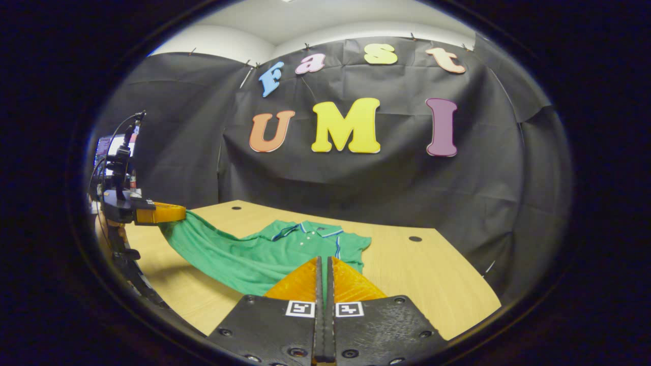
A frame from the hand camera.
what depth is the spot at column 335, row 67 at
73.1 centimetres.
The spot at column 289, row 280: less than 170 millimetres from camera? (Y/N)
Y.
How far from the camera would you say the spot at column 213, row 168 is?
94.6 centimetres.
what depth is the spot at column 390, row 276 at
32.4 centimetres.
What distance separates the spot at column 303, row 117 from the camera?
83.0 centimetres.
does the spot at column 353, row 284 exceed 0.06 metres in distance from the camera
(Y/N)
Y.
